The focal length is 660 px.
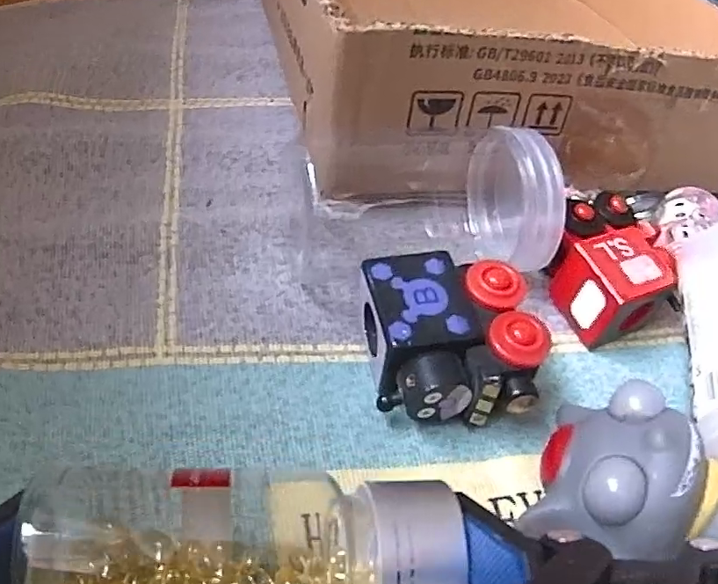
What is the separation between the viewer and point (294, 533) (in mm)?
115

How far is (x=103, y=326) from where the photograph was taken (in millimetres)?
200

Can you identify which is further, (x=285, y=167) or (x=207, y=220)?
(x=285, y=167)

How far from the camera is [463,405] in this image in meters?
0.18

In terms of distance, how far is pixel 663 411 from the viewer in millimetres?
162

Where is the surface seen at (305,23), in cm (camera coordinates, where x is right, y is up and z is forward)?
(-1.8, 10.6, 24.3)

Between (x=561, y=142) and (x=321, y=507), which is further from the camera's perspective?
(x=561, y=142)

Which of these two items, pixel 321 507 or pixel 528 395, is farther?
pixel 528 395

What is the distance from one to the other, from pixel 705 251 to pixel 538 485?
0.323 feet

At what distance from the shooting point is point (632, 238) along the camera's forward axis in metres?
0.23

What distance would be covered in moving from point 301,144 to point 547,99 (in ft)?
0.35

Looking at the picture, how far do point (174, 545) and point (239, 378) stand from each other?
3.57 inches

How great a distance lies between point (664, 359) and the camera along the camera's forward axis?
22.8 centimetres

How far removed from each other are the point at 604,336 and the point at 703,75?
12.7 cm

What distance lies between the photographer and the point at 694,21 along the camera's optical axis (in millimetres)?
336

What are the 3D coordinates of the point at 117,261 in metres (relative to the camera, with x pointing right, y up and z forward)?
(-0.084, 0.011, 0.219)

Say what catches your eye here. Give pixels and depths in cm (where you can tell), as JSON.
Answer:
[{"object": "red cube", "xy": [612, 281], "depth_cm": 21.0}, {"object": "open cardboard box", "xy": [515, 70], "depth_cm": 22.4}, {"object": "clear jar", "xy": [508, 182]}]

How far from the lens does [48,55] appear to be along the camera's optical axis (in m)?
0.31
